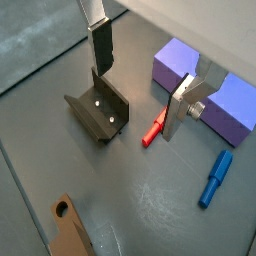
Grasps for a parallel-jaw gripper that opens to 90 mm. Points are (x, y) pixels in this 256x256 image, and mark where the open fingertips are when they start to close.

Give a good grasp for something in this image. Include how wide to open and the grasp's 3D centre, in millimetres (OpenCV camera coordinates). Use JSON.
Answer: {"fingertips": [[203, 169], [225, 190]], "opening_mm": 45, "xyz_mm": [170, 74, 295]}

